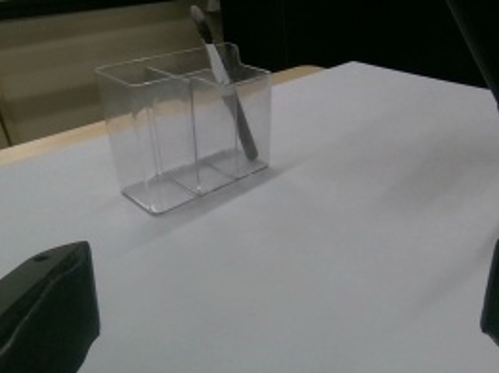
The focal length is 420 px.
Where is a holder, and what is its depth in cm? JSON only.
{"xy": [188, 123], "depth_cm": 29.9}
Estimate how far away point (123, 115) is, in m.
0.28
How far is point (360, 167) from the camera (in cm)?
38.4
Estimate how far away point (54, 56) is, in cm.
136.5
